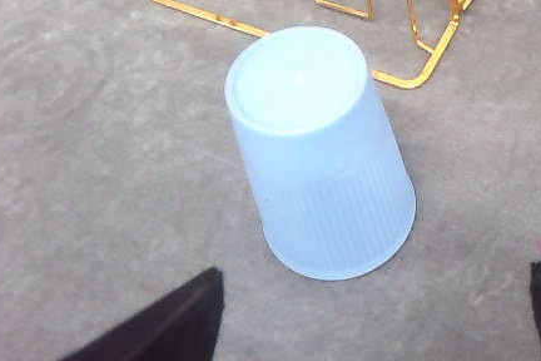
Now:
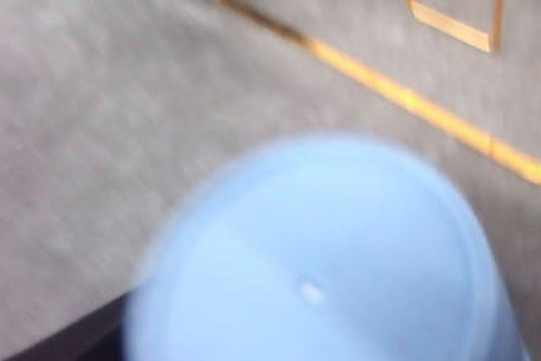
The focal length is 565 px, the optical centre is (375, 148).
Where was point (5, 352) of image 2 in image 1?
[82, 236]
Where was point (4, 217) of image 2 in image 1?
[55, 163]
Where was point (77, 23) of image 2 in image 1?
[72, 35]
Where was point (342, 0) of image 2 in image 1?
[267, 0]
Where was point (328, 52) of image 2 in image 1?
[264, 32]
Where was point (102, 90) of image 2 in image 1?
[106, 76]
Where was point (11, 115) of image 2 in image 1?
[40, 101]
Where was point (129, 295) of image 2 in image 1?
on the gripper
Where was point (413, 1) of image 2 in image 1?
out of view
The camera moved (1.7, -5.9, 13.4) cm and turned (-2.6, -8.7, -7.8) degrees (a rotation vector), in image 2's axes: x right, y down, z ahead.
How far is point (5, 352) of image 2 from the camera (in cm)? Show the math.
Match in image 1: (82, 236)
Lens distortion: small
Without the rotation = (82, 236) rotated by (2.6, 8.7, 7.8) degrees = (178, 173)
Disparity in y = 173 - 352 = -179 px
Pixels from centre = 173 - 148 = 25 px
Depth = (focal length * move down - pixels from centre * move ahead) / disparity = (565 * (-5.9) - 25 * 13.4) / (-179) = (-3333.5 - 335) / (-179) = -3668.5 / (-179) = 20.5 cm
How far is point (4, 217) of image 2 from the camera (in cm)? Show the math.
Match in image 1: (55, 163)
Lens distortion: small
Without the rotation = (55, 163) rotated by (2.6, 8.7, 7.8) degrees = (162, 102)
Disparity in x = 162 - 4 = 158 px
Pixels from centre = 162 - 375 = -213 px
Depth = (focal length * move right - pixels from centre * move ahead) / disparity = (565 * 1.7 - (-213) * 13.4) / 158 = (960.5 - (-2854.2)) / 158 = 3814.7 / 158 = 24.1 cm
